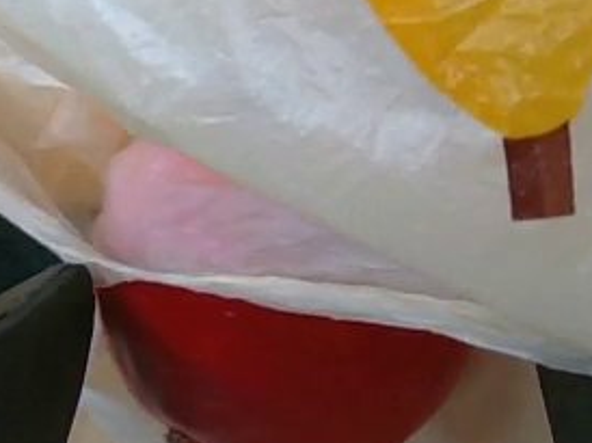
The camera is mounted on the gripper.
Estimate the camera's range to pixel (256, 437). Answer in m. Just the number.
0.14
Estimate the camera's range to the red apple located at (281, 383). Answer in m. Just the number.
0.13
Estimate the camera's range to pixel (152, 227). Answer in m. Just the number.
0.13
